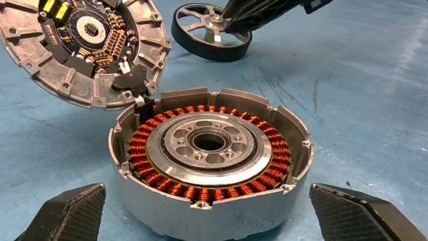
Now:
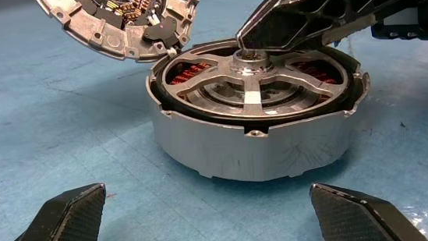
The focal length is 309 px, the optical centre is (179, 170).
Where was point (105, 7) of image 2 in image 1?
[77, 54]
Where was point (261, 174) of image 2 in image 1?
[207, 237]
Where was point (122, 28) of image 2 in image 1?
[92, 76]
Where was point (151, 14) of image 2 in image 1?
[123, 61]
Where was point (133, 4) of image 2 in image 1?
[105, 51]
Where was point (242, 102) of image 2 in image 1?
[197, 164]
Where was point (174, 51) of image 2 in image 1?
[141, 99]
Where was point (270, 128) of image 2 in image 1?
[213, 202]
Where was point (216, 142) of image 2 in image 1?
[166, 208]
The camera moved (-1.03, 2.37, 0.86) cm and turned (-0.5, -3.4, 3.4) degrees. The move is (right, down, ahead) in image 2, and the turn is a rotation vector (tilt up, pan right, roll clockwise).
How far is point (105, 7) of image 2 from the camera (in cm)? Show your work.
In image 1: (77, 54)
Lens distortion: small
Without the rotation = (77, 54) rotated by (0.5, 3.4, -3.4) degrees = (90, 59)
Shift in y = 59 − 7 = 52 px
Pixels from centre = 59 − 170 = -111 px
Depth = (focal length × move down − pixels from centre × move ahead) / shift = (309 × 2.37 − (-111) × 0.86) / 52 = (732.33 − (-95.46)) / 52 = 827.79 / 52 = 15.9 cm
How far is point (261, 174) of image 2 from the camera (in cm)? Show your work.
In image 1: (207, 237)
Lens distortion: small
Without the rotation = (207, 237) rotated by (0.5, 3.4, -3.4) degrees = (229, 232)
Shift in y = 232 − 174 = 58 px
Pixels from centre = 232 − 170 = 62 px
Depth = (focal length × move down − pixels from centre × move ahead) / shift = (309 × 2.37 − 62 × 0.86) / 58 = (732.33 − 53.32) / 58 = 679.01 / 58 = 11.7 cm
